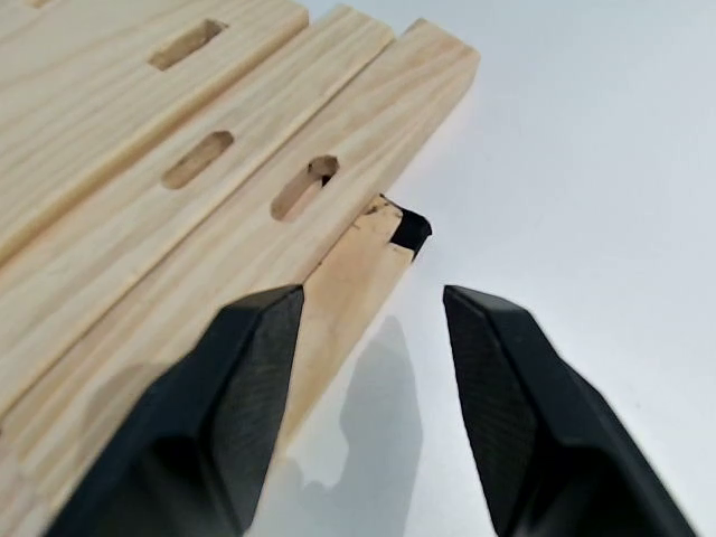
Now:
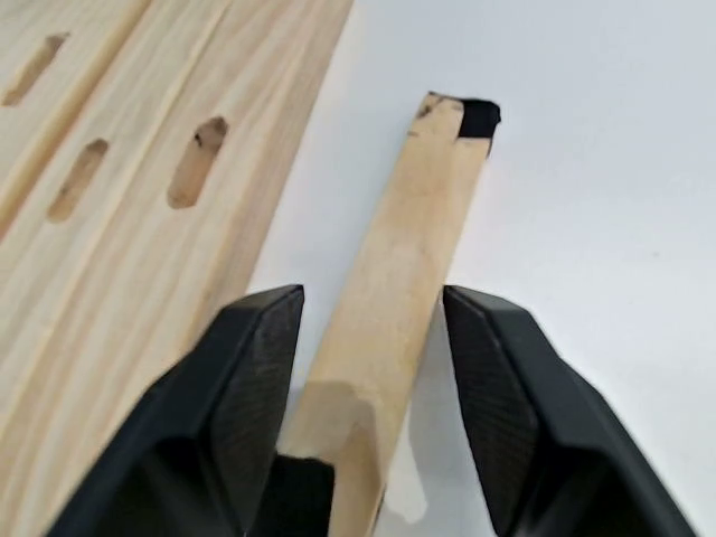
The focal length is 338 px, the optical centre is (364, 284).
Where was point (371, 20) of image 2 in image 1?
[480, 111]
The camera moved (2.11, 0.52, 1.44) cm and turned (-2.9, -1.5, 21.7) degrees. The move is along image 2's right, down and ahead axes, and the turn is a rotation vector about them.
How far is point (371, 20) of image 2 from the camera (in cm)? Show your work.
In image 1: (480, 111)
Lens distortion: small
Without the rotation = (480, 111) rotated by (2.9, 1.5, -21.7) degrees = (415, 54)
Shift in x = 415 − 371 = 44 px
Pixels from centre = 415 − 364 = 51 px
Depth = (focal length × move right − pixels from centre × move ahead) / shift = (338 × 2.11 − 51 × 1.44) / 44 = (713.18 − 73.44) / 44 = 639.74 / 44 = 14.5 cm
